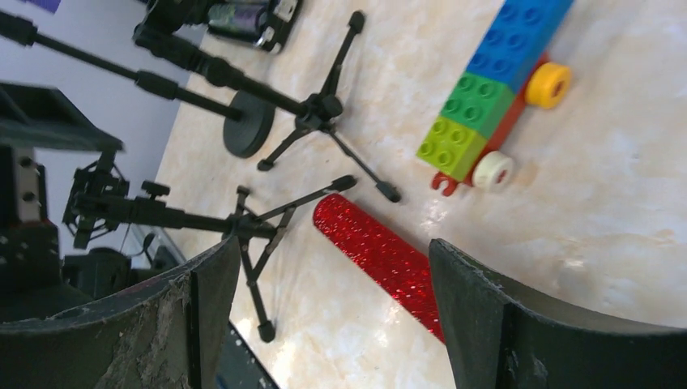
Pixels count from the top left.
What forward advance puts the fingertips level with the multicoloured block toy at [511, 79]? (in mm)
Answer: 108 millimetres
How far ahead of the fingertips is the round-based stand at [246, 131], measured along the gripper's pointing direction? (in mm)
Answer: 289 millimetres
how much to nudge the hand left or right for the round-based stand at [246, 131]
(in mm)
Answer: 125 millimetres left
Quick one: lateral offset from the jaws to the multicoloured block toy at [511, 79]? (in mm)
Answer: 105 millimetres right
